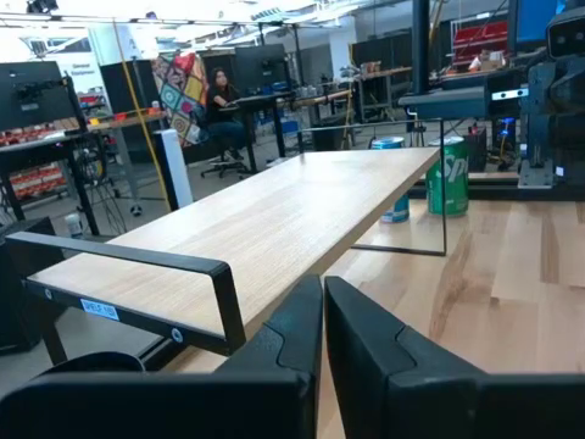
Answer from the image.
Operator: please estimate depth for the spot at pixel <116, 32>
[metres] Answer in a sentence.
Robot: The distance between the lens and the spot at pixel <116, 32> is 4.381m.
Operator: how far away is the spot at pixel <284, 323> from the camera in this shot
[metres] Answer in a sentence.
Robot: The distance between the lens and the spot at pixel <284, 323> is 0.075m.
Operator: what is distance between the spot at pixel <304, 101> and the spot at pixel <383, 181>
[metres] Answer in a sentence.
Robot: The spot at pixel <383, 181> lies at a distance from the spot at pixel <304, 101> of about 4.682m.
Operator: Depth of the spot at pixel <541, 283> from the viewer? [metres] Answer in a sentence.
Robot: The depth at the spot at pixel <541, 283> is 0.432m.
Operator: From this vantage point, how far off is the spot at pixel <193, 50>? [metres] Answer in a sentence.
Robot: Measured from the camera, the spot at pixel <193, 50> is 4.670m away.
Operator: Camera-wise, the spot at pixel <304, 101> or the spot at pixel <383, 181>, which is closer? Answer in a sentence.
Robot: Depth-wise, of the spot at pixel <304, 101> and the spot at pixel <383, 181>, the nearer is the spot at pixel <383, 181>.
